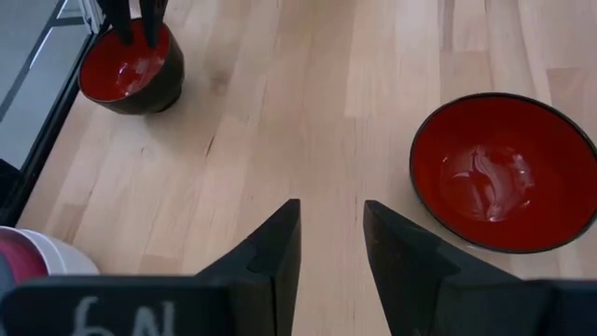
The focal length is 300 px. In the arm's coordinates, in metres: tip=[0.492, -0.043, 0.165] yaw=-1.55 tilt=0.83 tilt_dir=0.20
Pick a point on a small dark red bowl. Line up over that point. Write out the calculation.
Small dark red bowl: at (505, 155)
Spot straight below the gripper: (347, 274)
Offset right in the picture ≈ 0.131 m
Offset up in the picture ≈ 0.081 m
Picture right, in the arm's axes = (cos(yaw), sin(yaw)) = (cos(-1.55), sin(-1.55)) = (0.021, -1.000)
Picture up, in the arm's axes = (-sin(yaw), cos(yaw)) = (1.000, 0.021)
Move = offset right × picture right + offset up × picture up = 0.131 × (0.021, -1.000) + 0.081 × (1.000, 0.021) = (0.084, -0.129) m
Target = tip + move = (0.492, -0.043) + (0.084, -0.129) = (0.576, -0.172) m
Length of the move = √(0.084² + (-0.129)²) = 0.154 m
Lined up before moving (within 0.02 m)? 0.154 ≥ 0.02, so no
